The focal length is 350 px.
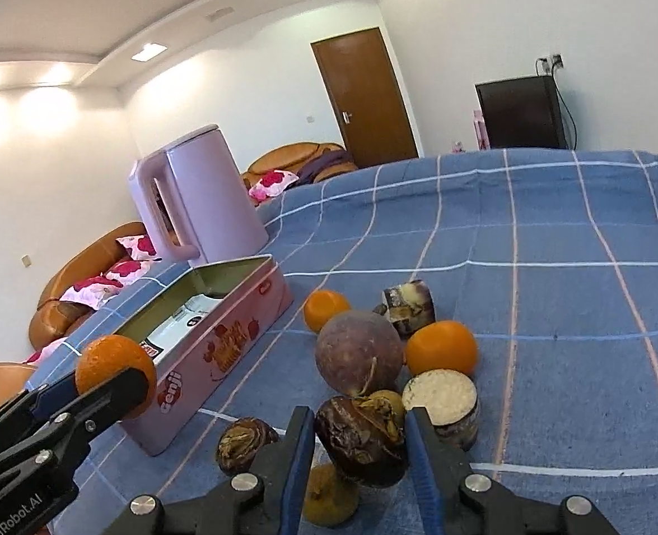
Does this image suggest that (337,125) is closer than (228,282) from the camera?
No

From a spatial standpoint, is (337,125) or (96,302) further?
(337,125)

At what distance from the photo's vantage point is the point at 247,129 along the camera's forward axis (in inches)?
161.21

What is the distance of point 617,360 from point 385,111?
4.517 meters

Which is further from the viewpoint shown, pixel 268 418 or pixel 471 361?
pixel 268 418

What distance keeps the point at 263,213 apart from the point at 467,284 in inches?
16.99

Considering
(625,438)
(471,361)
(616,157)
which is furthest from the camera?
(616,157)

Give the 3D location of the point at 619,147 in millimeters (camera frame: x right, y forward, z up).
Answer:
(1158, 982, 571)

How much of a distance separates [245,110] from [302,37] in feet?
3.966

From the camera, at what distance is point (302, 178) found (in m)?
3.520

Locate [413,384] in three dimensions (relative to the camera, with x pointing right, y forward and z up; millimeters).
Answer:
(38, 144, -52)

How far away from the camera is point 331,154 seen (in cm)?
362.3

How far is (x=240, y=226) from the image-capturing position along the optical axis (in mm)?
510

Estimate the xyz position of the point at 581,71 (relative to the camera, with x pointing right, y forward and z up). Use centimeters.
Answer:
(105.0, 102.3, 93.4)

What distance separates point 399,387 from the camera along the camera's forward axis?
18.2cm

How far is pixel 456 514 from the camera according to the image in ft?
0.182

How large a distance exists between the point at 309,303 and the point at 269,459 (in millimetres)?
174

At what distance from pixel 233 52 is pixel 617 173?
464.5cm

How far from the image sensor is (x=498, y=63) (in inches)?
67.13

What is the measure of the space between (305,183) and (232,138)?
57.08 inches

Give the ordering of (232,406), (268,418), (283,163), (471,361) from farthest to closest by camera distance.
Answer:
(283,163), (232,406), (268,418), (471,361)

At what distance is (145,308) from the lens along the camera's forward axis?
0.343 metres

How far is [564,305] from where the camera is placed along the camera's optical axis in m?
0.192
